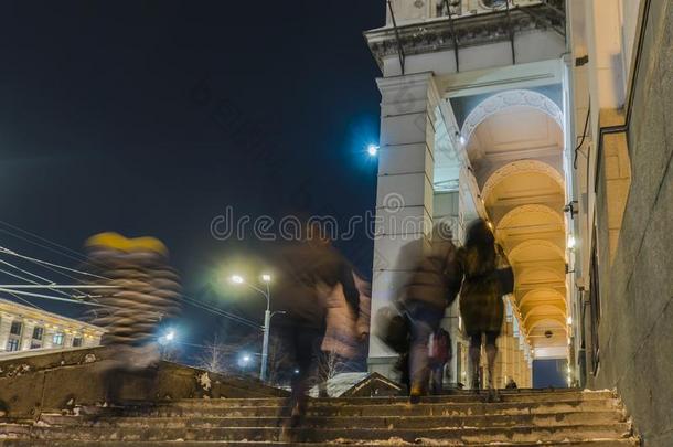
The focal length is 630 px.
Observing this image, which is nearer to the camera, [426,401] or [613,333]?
[613,333]

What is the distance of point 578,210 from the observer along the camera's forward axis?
11.9m

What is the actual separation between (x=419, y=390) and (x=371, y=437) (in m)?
1.50

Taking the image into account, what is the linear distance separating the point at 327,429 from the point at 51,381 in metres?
3.57

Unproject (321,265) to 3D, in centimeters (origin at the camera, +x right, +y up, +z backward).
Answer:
(-15, -43, -642)

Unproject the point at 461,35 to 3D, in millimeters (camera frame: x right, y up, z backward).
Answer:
(3403, 5097, -17094)

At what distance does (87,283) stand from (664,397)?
5.80 meters

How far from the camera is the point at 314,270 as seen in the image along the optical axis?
251 inches

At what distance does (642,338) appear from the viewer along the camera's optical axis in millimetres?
3648

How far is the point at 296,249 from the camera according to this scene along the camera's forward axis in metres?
6.33

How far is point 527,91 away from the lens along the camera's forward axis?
17.9 metres

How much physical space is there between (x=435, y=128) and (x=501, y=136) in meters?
7.09

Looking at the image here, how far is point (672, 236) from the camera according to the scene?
2.79m

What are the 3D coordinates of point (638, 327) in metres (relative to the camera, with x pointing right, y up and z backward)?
(1.83, -0.63, -3.81)

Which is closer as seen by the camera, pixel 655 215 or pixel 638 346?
pixel 655 215

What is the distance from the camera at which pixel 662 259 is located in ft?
9.90

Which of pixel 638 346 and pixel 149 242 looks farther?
pixel 149 242

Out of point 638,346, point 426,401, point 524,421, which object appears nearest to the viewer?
point 638,346

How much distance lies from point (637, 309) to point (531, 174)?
25.1 m

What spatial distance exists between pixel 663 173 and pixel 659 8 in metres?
0.85

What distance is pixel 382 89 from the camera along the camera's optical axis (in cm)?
1733

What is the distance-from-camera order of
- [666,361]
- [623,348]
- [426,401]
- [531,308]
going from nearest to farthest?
[666,361] < [623,348] < [426,401] < [531,308]

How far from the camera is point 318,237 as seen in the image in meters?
6.40
